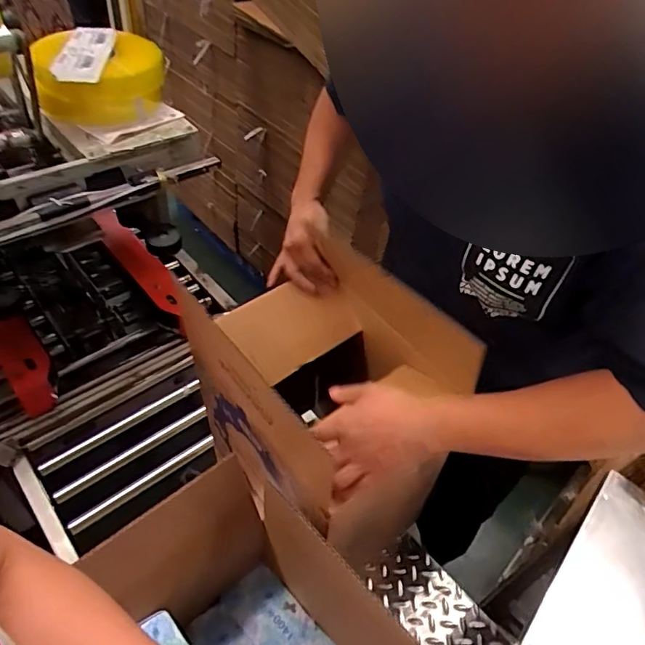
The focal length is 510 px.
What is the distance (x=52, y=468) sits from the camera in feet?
3.577

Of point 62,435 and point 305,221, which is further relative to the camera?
point 62,435

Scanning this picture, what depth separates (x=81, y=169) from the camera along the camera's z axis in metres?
1.008

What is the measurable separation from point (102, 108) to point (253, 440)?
31.76 inches

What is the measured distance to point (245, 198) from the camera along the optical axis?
191.7 centimetres

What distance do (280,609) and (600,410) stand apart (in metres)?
0.559

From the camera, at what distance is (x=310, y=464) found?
60.3 cm

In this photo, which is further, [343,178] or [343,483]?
[343,178]

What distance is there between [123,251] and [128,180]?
0.356m

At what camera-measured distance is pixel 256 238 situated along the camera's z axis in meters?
1.975

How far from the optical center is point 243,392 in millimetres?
637

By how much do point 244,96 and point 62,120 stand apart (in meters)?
0.719

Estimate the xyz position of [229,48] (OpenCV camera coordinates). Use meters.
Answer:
(-0.276, -0.816, 1.521)

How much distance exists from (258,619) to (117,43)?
4.056 feet

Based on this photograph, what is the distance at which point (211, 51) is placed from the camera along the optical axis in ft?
5.464

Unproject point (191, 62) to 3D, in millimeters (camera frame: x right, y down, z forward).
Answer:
(-445, -881, 1732)

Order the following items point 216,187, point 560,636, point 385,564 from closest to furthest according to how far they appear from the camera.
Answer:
1. point 560,636
2. point 385,564
3. point 216,187

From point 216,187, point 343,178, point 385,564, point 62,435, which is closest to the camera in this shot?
point 385,564

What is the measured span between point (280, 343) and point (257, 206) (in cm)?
117.4

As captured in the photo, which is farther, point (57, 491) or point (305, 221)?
point (57, 491)

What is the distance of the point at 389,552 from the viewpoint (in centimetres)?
102.0

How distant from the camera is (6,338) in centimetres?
114.6

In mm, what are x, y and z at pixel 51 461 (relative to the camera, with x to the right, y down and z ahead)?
(-582, 298, 1095)
